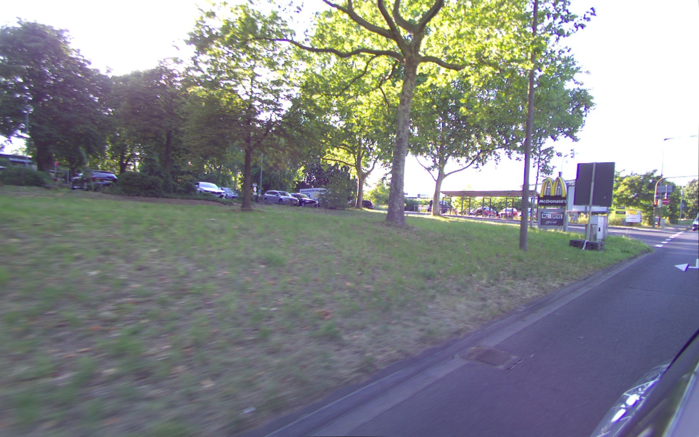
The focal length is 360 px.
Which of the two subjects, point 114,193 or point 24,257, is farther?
point 114,193

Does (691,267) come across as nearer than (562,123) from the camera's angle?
Yes

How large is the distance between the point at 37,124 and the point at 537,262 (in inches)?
1554

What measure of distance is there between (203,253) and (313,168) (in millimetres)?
64527

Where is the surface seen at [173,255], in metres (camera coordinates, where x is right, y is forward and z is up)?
(-2.57, 5.43, -0.59)

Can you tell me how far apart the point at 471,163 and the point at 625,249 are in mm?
27088

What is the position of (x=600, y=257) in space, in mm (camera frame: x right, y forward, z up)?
(7720, 10906, -1242)

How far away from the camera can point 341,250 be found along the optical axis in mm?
7397

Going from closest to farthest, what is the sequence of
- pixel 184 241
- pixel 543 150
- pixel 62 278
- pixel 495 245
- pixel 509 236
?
pixel 62 278, pixel 184 241, pixel 495 245, pixel 509 236, pixel 543 150

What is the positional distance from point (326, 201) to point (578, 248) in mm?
24043

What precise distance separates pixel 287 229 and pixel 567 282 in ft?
19.7

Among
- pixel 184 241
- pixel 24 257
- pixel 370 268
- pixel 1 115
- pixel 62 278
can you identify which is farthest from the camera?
pixel 1 115

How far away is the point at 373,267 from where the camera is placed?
22.3 feet

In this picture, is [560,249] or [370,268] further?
[560,249]

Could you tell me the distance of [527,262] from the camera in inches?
359

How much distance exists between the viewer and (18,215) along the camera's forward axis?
18.5 ft

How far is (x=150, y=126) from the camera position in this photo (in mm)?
23650

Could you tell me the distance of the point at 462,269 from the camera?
24.6ft

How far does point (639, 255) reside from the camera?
1356 cm

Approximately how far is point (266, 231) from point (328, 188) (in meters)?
28.2

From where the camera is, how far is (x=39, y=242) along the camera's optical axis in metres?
4.87

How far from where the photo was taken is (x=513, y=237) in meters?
14.1

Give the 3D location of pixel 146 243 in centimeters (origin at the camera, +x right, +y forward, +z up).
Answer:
(-308, 559, -43)
